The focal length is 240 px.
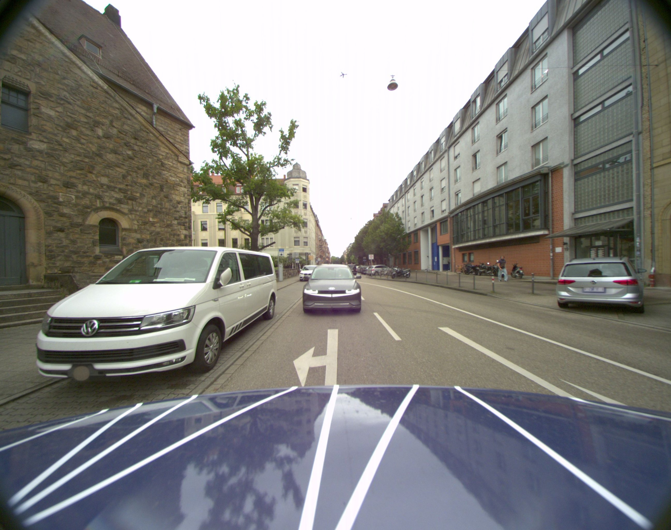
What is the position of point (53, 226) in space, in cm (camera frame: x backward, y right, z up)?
(-779, -937, 137)

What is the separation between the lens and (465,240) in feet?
80.1

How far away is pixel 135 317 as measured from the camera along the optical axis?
279 cm

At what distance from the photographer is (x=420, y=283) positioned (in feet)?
64.8

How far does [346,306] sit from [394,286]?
11.9m

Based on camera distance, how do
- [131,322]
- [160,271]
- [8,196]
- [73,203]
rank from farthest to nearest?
[73,203] → [8,196] → [160,271] → [131,322]

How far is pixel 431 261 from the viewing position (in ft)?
118

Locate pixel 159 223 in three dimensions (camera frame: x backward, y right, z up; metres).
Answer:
(-10.70, -8.04, 1.98)

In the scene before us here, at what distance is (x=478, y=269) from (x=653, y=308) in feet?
50.6

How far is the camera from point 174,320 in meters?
2.92

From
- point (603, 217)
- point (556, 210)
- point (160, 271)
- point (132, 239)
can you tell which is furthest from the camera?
point (556, 210)

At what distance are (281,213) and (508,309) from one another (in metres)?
27.4

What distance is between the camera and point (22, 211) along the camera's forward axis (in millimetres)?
7275

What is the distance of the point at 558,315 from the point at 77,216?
16734mm

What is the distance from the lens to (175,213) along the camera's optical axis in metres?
11.4

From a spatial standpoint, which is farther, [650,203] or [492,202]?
[492,202]

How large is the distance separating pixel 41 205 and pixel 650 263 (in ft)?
78.7

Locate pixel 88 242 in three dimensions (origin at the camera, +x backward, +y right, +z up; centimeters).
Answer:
(-858, -904, 92)

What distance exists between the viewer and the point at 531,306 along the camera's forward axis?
9165 mm

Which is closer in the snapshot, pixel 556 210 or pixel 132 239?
pixel 132 239

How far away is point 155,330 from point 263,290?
3.39m

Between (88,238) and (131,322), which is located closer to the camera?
(131,322)

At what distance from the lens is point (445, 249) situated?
33810mm
